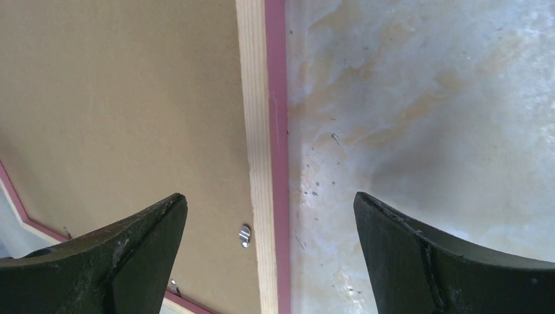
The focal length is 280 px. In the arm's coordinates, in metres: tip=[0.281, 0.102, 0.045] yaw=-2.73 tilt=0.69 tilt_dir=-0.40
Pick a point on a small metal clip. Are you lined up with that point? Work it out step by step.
Small metal clip: pixel (245, 230)
Where the gripper would land if lowered vertically: (295, 175)
Offset right in the picture: about -0.040 m
Offset up in the picture: about -0.057 m
Picture right, in the arm's axes = (cos(yaw), sin(yaw)) = (cos(-2.73), sin(-2.73)) = (-0.916, -0.400)
Picture up, in the arm's axes = (-sin(yaw), cos(yaw)) = (0.400, -0.916)
Move = offset right * picture right + offset up * picture up = -0.040 * (-0.916, -0.400) + (-0.057) * (0.400, -0.916) = (0.014, 0.068) m
Goal = tip + move = (0.281, 0.102) + (0.014, 0.068) = (0.295, 0.170) m
Length of the move = sqrt(0.014^2 + 0.068^2) = 0.069 m
Lined up (within 0.02 m)? 0.069 >= 0.02, so no
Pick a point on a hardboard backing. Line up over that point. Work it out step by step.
Hardboard backing: pixel (122, 119)
Where the gripper would land if lowered vertically: (295, 175)
Offset right in the picture: about -0.160 m
Offset up in the picture: about 0.015 m
Picture right, in the arm's axes = (cos(yaw), sin(yaw)) = (cos(-2.73), sin(-2.73)) = (-0.916, -0.400)
Picture up, in the arm's axes = (-sin(yaw), cos(yaw)) = (0.400, -0.916)
Move = offset right * picture right + offset up * picture up = -0.160 * (-0.916, -0.400) + 0.015 * (0.400, -0.916) = (0.153, 0.050) m
Goal = tip + move = (0.281, 0.102) + (0.153, 0.050) = (0.434, 0.152) m
Length of the move = sqrt(0.153^2 + 0.050^2) = 0.161 m
Lined up to begin with (within 0.02 m)? 0.161 >= 0.02, so no
